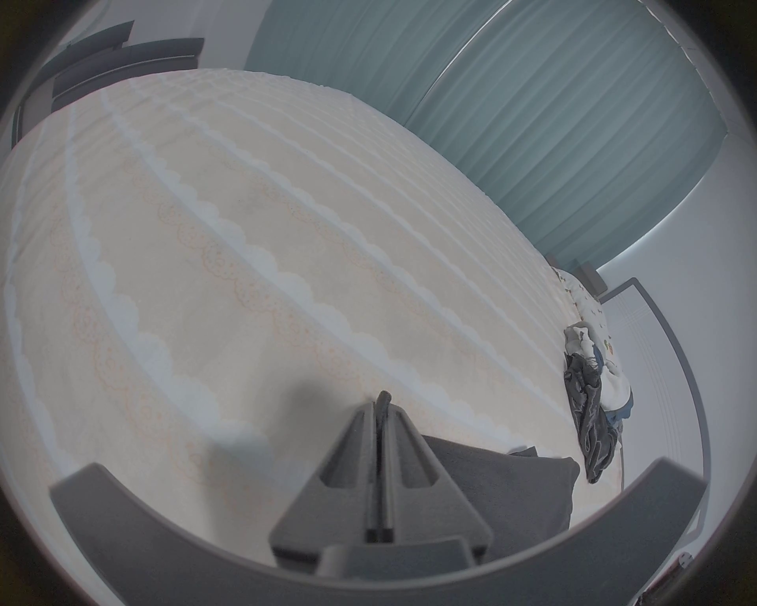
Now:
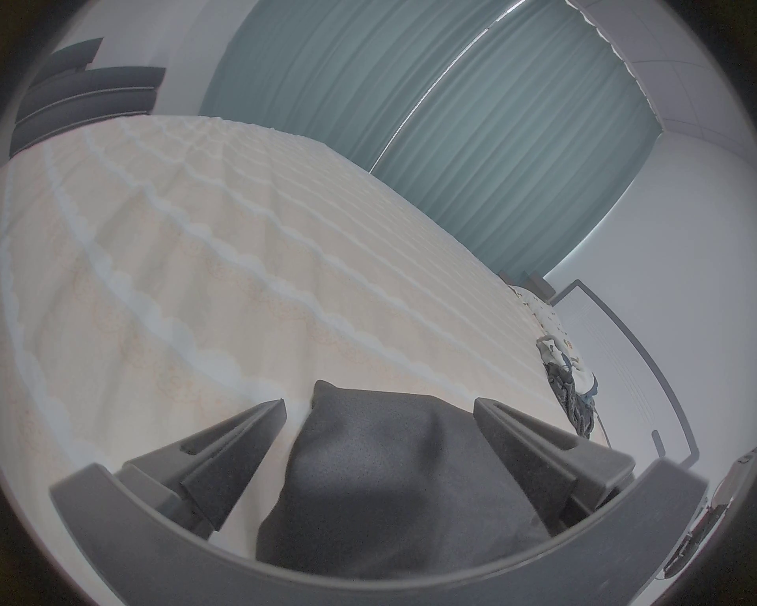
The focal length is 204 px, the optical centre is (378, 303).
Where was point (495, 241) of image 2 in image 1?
[543, 216]
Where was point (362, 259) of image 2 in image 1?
[256, 136]
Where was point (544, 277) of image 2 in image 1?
[598, 270]
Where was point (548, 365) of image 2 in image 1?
[571, 356]
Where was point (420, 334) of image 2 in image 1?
[255, 188]
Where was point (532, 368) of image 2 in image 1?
[538, 346]
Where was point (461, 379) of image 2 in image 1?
[283, 251]
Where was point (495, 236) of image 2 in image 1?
[544, 210]
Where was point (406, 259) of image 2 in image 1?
[343, 154]
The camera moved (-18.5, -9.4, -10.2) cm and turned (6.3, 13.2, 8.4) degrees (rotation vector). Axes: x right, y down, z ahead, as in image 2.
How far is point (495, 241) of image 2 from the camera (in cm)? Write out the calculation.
In image 1: (543, 216)
Lens distortion: too large to triangulate
Depth: about 145.1 cm
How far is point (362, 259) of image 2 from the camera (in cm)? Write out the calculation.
In image 1: (256, 136)
Lens distortion: too large to triangulate
Depth: about 25.4 cm
